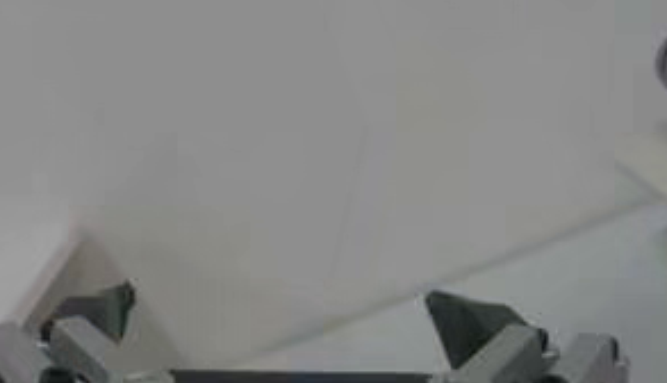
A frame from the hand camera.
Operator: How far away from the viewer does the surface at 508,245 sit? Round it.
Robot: The camera is 76 centimetres from the surface at 508,245.
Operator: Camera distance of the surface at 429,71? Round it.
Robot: 70 centimetres, roughly.
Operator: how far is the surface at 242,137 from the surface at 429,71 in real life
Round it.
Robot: Just about 19 centimetres.
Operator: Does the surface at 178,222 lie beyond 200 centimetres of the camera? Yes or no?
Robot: no
